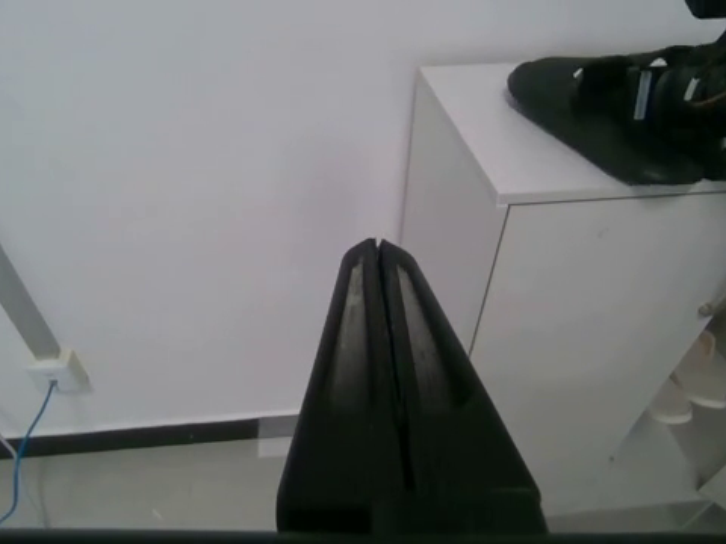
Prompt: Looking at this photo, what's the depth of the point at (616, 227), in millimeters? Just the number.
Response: 391

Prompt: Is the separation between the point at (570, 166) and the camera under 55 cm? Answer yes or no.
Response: Yes.

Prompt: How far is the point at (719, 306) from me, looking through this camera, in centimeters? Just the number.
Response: 47.6

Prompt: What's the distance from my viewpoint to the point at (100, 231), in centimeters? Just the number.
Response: 65.9

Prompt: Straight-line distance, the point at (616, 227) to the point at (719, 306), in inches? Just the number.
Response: 6.9

